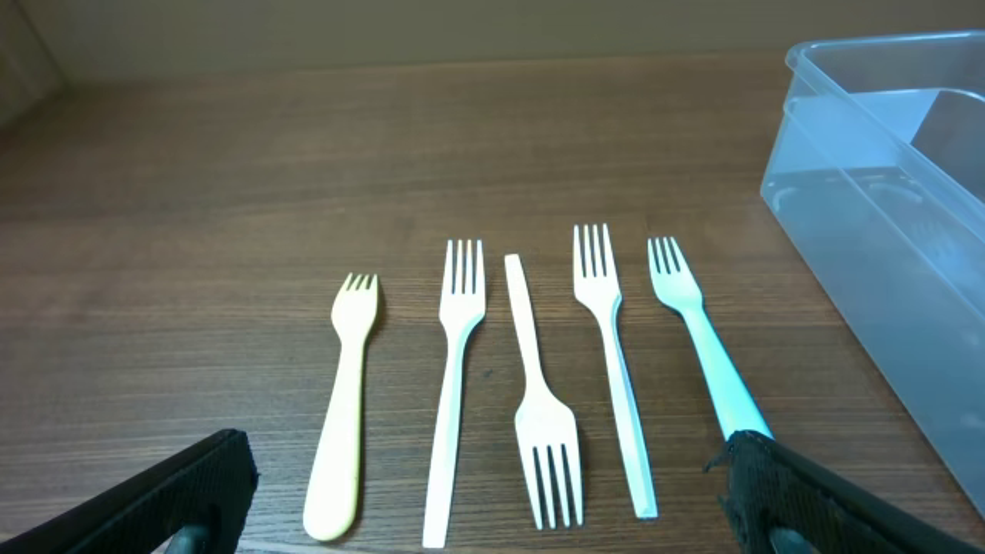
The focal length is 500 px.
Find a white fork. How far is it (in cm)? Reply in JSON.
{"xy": [596, 282], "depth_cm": 30.3}
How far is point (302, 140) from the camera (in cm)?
45.3
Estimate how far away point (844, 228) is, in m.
0.269
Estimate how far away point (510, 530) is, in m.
0.209
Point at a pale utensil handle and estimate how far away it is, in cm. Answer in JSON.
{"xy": [333, 485], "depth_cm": 22.2}
